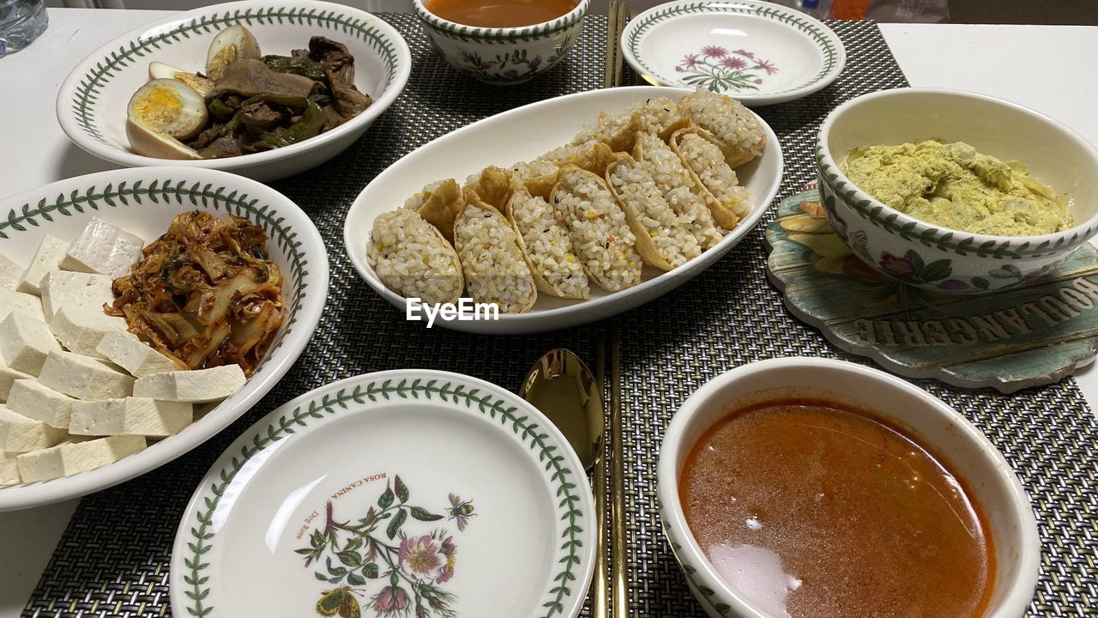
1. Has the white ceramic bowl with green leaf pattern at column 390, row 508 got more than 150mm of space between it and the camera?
Yes.
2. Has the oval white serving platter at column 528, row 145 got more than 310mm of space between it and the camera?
Yes.
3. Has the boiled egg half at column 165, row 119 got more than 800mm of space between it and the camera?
No.
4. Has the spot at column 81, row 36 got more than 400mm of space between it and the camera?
Yes.
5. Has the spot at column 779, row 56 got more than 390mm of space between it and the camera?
Yes.
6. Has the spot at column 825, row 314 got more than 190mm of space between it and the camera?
Yes.
